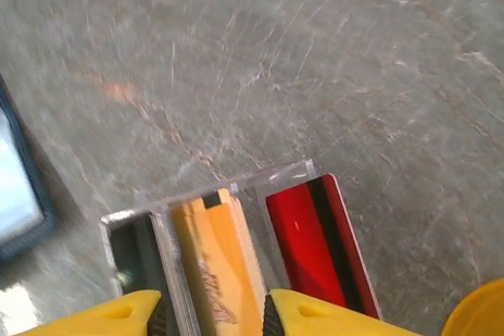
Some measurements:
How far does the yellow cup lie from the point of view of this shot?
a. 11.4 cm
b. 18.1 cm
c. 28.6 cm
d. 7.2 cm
b
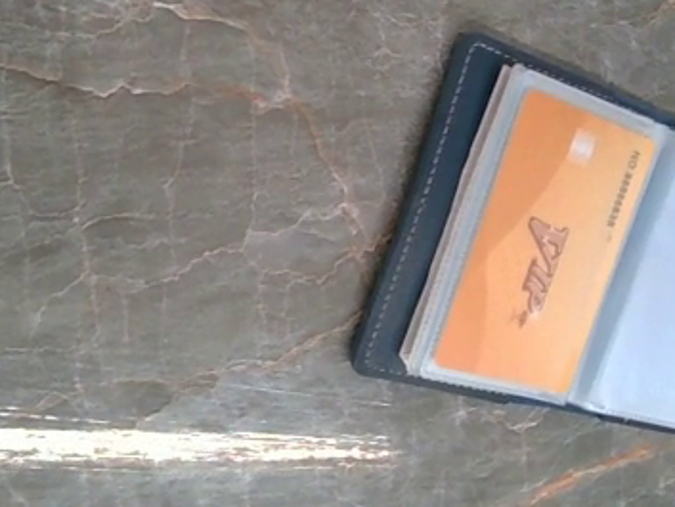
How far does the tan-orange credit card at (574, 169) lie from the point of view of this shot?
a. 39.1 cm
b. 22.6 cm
b
